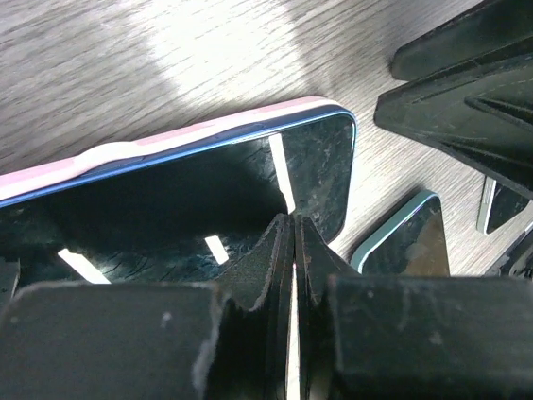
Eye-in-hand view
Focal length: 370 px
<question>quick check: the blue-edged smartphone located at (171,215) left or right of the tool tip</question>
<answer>Easy: left.</answer>
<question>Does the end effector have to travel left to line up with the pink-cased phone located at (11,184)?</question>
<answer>Yes.</answer>
